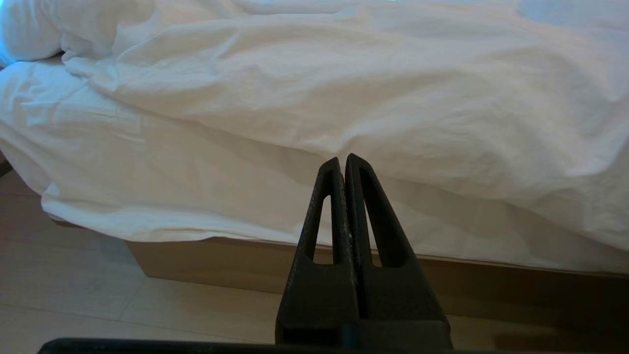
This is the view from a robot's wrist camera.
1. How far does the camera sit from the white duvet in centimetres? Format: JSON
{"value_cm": 34.7}
